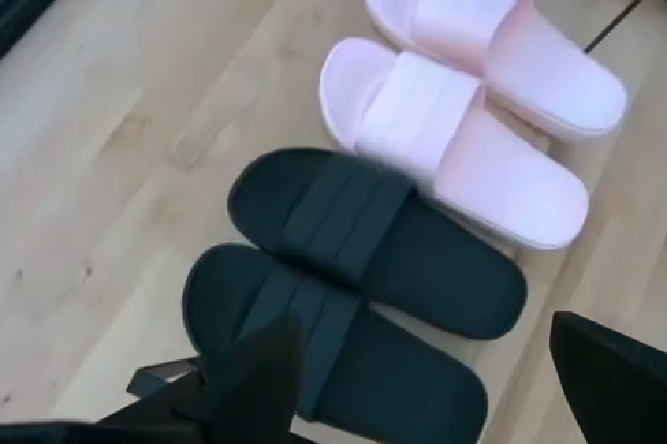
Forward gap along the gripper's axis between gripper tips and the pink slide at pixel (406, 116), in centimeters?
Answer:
Roughly 25.7 cm
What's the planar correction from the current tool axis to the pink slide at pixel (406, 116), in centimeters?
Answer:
0.3 cm right, 3.6 cm up
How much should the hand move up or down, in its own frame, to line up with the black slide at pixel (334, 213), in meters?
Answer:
0.030 m down
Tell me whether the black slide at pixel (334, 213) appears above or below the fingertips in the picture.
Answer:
Above
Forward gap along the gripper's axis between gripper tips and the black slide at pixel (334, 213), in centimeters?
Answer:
Roughly 21.7 cm
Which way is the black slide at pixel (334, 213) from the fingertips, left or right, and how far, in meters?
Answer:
0.050 m left
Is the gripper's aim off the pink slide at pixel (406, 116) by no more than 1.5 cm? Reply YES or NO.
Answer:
NO
